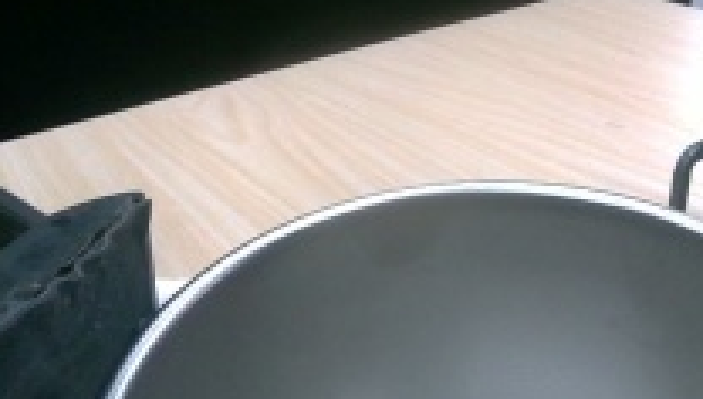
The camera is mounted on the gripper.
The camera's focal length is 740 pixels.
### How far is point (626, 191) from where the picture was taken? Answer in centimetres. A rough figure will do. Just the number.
30

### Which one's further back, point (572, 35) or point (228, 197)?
point (572, 35)

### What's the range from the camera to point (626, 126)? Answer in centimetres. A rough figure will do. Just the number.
36

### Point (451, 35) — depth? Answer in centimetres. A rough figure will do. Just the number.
49

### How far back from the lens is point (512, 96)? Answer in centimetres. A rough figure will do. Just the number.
40

